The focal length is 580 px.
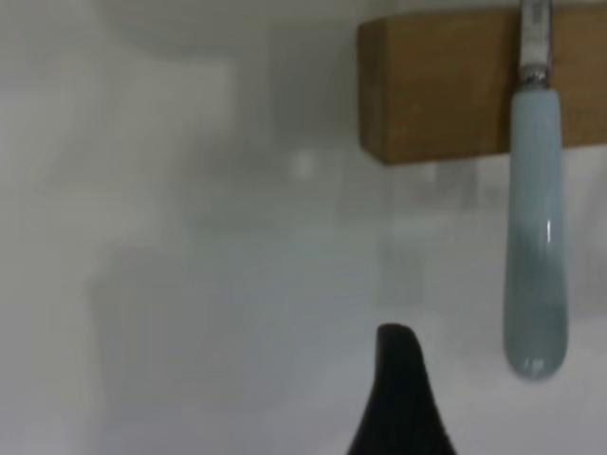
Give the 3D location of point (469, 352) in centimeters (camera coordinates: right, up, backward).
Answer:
(5.0, -3.7, -18.3)

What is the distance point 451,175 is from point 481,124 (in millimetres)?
38

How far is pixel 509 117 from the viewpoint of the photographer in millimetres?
129

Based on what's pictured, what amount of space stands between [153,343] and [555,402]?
129 mm

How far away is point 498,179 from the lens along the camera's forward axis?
0.554ft

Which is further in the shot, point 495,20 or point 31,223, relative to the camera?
point 31,223

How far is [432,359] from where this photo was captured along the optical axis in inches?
7.17

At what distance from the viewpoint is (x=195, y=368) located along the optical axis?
17.4 cm

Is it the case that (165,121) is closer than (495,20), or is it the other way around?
(495,20)

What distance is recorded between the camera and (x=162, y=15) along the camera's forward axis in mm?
148

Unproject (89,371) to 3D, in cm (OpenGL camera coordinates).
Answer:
(-6.4, -4.0, -17.1)

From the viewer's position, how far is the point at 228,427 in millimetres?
180

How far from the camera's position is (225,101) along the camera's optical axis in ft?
0.51

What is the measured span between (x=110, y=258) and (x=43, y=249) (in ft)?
0.06

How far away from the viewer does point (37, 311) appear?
16.4 cm

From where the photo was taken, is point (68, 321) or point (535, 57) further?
point (68, 321)

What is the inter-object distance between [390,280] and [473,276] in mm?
26
